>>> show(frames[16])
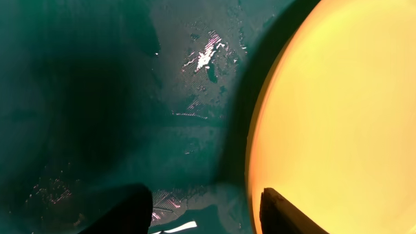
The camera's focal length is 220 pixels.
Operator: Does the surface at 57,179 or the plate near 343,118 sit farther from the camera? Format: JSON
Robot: {"estimate": "plate near 343,118"}
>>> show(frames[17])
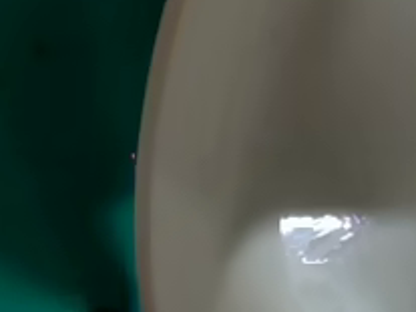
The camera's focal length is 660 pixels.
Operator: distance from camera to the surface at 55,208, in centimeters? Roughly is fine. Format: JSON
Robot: {"estimate_cm": 9}
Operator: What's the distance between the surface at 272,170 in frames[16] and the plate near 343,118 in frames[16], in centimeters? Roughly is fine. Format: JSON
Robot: {"estimate_cm": 5}
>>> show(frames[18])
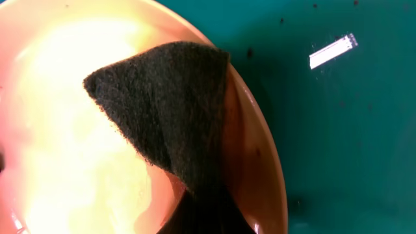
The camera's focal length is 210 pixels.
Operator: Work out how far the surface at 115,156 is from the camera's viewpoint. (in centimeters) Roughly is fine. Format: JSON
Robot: {"estimate_cm": 11}
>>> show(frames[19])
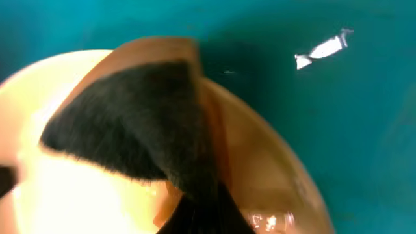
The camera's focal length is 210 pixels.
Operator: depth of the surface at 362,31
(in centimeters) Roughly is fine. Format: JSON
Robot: {"estimate_cm": 8}
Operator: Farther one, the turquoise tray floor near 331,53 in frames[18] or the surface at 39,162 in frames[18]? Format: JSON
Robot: {"estimate": "surface at 39,162 in frames[18]"}
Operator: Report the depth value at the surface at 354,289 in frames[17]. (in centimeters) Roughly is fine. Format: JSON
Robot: {"estimate_cm": 9}
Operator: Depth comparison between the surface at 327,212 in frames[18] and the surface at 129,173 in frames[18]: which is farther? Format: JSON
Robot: {"estimate": "surface at 129,173 in frames[18]"}
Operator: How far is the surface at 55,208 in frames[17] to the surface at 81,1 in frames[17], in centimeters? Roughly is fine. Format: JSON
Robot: {"estimate_cm": 3}
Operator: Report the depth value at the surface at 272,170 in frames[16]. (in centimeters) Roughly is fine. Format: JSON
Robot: {"estimate_cm": 11}
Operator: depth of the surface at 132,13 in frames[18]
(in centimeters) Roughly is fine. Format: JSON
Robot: {"estimate_cm": 10}
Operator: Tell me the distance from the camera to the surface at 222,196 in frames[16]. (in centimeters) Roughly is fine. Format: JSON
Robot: {"estimate_cm": 11}
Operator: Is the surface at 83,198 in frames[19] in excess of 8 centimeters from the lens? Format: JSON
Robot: {"estimate": true}
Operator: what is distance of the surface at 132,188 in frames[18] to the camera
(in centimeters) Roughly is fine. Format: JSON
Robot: {"estimate_cm": 11}
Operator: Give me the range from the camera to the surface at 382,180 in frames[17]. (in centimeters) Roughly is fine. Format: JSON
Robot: {"estimate_cm": 8}
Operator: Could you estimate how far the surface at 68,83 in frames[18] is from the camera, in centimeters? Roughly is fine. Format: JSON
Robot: {"estimate_cm": 12}
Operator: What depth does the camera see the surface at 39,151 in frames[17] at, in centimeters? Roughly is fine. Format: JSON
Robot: {"estimate_cm": 9}
